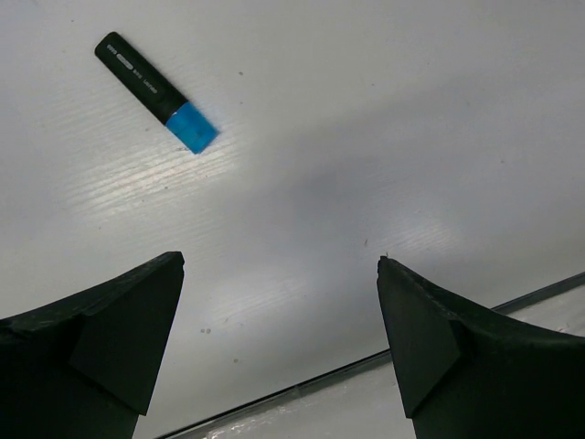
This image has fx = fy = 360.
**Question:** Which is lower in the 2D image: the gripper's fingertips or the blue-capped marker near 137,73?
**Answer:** The gripper's fingertips are lower in the 2D image.

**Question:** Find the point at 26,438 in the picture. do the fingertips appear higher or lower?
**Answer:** The fingertips are higher in the picture.

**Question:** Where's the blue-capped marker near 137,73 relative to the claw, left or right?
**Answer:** Going by the photo, left.

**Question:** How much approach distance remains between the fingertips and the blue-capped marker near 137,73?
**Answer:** 17.1 centimeters.

